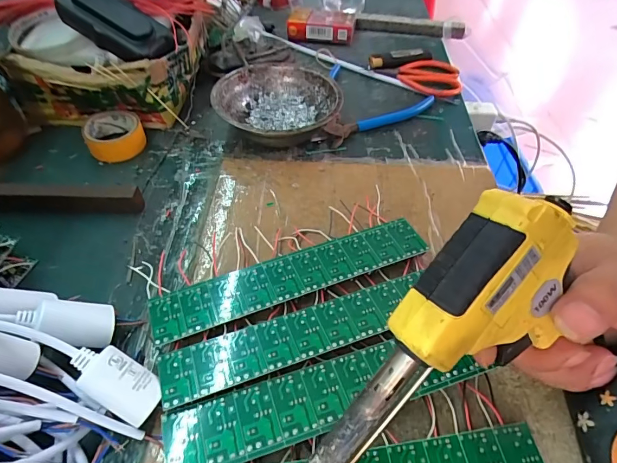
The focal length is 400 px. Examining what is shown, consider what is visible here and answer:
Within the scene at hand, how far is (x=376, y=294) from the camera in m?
0.278

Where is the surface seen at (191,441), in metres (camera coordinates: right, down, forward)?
(-0.063, 0.112, 0.214)

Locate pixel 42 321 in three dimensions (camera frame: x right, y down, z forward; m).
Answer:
(-0.161, 0.054, 0.241)

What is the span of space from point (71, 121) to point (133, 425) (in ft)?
1.089

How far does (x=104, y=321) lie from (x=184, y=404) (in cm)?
8.3

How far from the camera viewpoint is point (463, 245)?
0.559 ft

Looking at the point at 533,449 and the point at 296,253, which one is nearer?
the point at 533,449

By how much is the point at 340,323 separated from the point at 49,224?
25.9cm

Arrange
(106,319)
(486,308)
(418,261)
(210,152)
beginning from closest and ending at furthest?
(486,308) → (106,319) → (418,261) → (210,152)

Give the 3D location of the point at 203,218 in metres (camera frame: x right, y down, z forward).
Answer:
(-0.090, -0.011, 0.343)

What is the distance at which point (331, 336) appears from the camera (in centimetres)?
25.3

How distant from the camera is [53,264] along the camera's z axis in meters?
0.314

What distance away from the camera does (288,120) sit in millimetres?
418

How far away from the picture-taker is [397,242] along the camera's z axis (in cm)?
30.9

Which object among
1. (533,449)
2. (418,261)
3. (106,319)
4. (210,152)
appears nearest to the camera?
(533,449)

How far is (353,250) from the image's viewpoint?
0.303m

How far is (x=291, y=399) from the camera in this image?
0.231 metres

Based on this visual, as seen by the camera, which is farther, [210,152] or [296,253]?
[210,152]

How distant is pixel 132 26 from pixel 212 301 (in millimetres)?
279

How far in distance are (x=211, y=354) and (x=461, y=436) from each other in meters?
0.152

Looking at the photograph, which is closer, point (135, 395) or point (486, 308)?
point (486, 308)

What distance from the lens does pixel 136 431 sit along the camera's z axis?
0.742ft

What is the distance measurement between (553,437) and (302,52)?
489 mm
